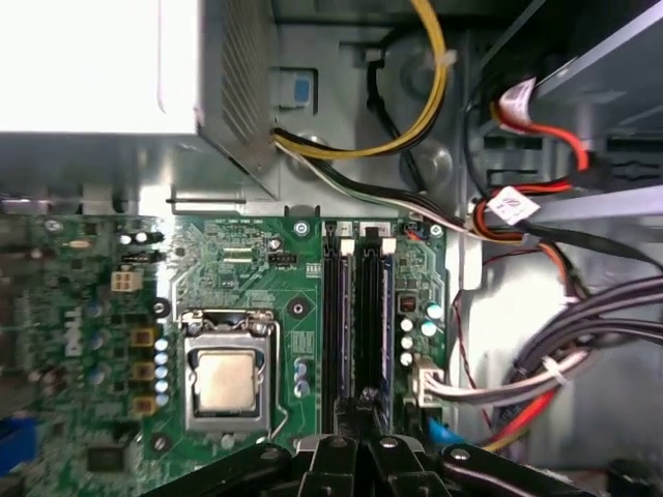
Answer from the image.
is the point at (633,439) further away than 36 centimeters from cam Nope
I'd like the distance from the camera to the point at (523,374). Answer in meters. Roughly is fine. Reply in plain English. The point at (523,374) is at a depth of 0.18 meters.
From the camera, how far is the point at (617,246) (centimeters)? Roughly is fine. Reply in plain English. The camera is separated from the point at (617,246) by 16 centimeters.
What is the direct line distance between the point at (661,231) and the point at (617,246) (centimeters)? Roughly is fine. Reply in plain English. The point at (661,231) and the point at (617,246) sit about 5 centimeters from each other.
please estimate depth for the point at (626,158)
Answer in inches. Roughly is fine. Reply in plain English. From the viewpoint of this photo, the point at (626,158) is 9 inches away.
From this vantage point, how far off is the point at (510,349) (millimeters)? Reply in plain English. From the viewpoint of this photo, the point at (510,349) is 243 millimeters away.
